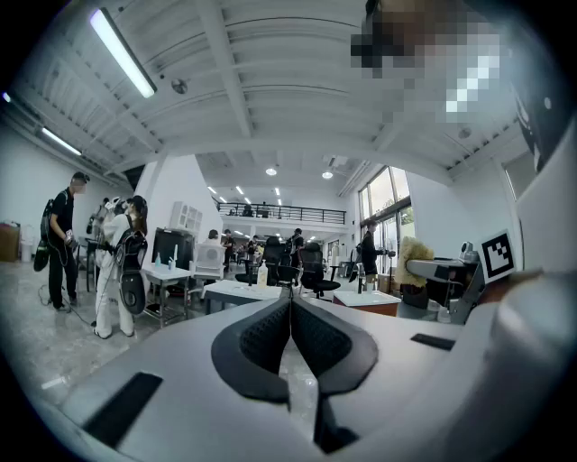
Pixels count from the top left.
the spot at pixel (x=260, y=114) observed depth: 146.6cm
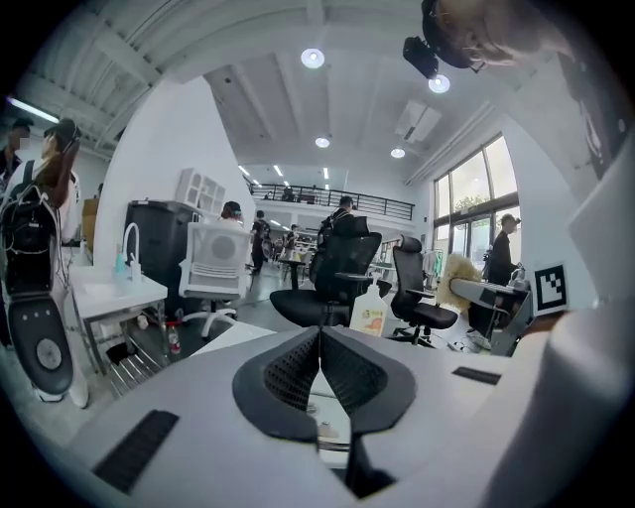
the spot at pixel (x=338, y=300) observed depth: 112.5cm
